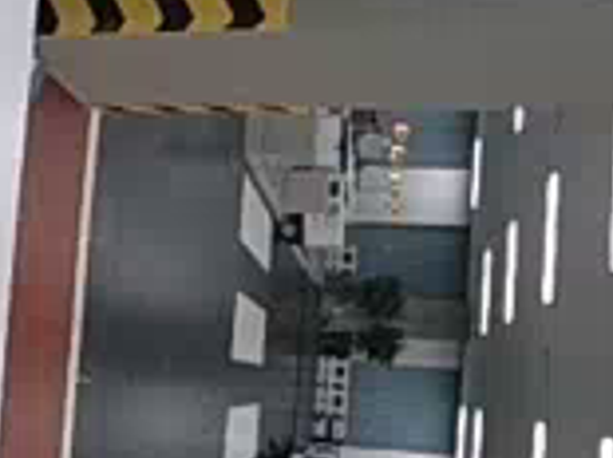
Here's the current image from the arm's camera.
Quick one: depth of pixel (132, 1), in metres? Return JSON.
Answer:
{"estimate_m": 2.33}
How far is pixel (492, 1) from pixel (278, 428), in metres? Return JSON.
Answer:
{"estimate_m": 8.29}
Estimate, in the real 3D scene, the distance from pixel (239, 246) to pixel (440, 29). Answer in metres. Return JSON.
Answer:
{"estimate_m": 4.60}
Which is the far one, pixel (365, 290) or pixel (440, 29)? Return JSON.
Answer:
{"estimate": "pixel (365, 290)"}
By what amount is pixel (262, 207) deeper than pixel (492, 1), in metres? Return JSON.
Answer:
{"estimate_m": 5.89}
Out of pixel (278, 428) and pixel (239, 246), which is closer in? Return JSON.
Answer:
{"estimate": "pixel (239, 246)"}
